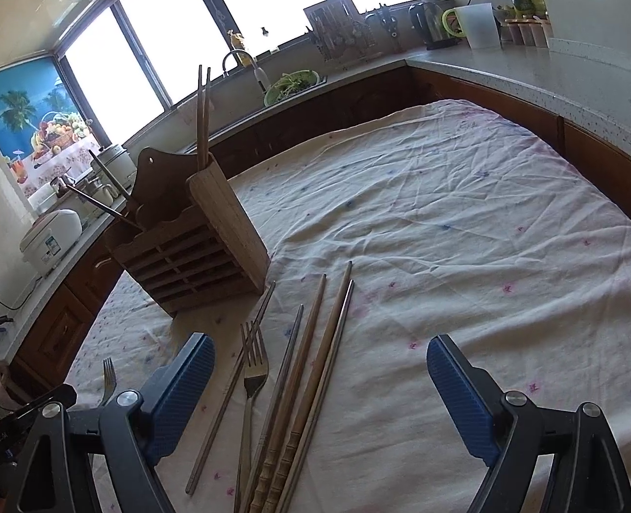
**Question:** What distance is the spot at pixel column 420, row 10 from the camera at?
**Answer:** Maybe 87.7 centimetres.

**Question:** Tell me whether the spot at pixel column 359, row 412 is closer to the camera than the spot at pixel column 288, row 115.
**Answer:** yes

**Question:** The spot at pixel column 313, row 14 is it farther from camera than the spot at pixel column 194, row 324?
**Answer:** yes

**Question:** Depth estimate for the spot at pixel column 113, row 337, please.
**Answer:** It's 37.8 centimetres away.

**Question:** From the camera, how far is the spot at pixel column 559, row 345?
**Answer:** That's 13.6 centimetres.

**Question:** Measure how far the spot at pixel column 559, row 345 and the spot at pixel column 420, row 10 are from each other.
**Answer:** They're about 133.1 centimetres apart.

